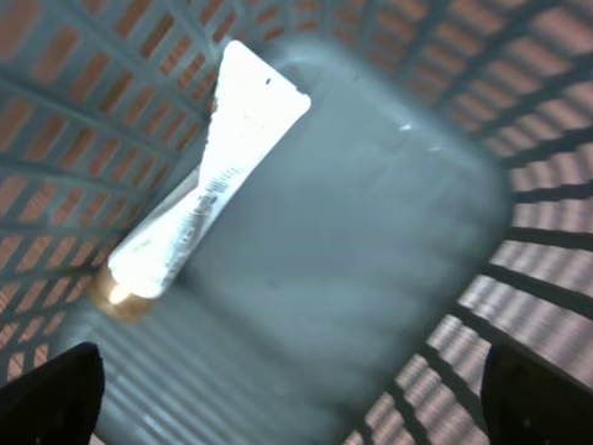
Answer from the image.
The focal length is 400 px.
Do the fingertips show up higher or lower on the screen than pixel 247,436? Higher.
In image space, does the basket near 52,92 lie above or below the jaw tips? Above.
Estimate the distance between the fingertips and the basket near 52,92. 16.3 centimetres.
